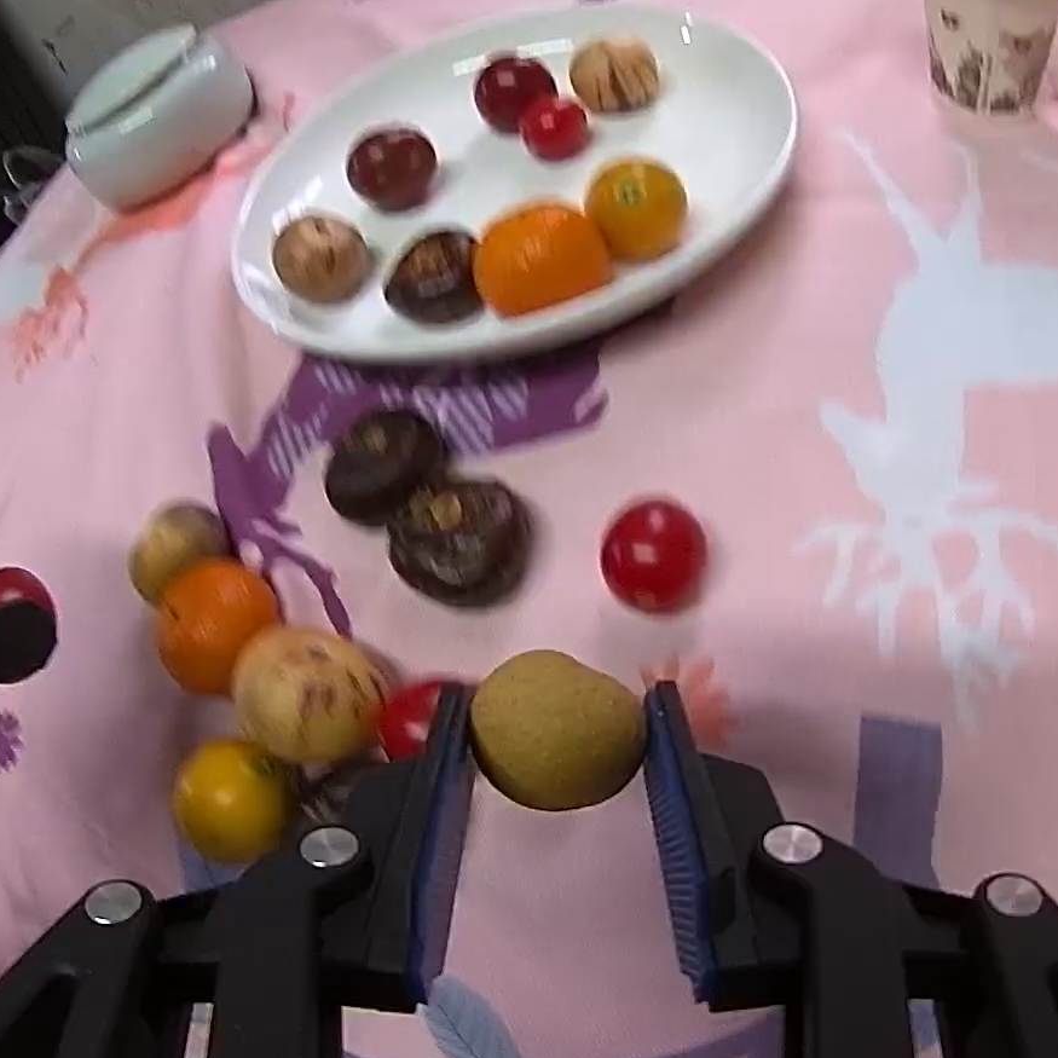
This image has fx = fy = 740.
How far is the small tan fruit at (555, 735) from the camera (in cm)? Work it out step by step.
Real size ≈ 2.9 cm
Opposite edges: (474, 695), (632, 774)
Size in pixels = √((632 − 474)² + (774 − 695)²) = 177 px
Distance = focal length × real size / size in pixels = 740 × 2.9 / 177 = 12.1 cm
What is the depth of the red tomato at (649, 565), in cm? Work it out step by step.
Real size ≈ 3.0 cm
Opposite edges: (634, 606), (674, 502)
Size in pixels = √((674 − 634)² + (606 − 502)²) = 111 px
Distance = focal length × real size / size in pixels = 740 × 3.0 / 111 = 20.0 cm
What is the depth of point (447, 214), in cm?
31.3
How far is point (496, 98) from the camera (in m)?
0.309
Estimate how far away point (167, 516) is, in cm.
24.3
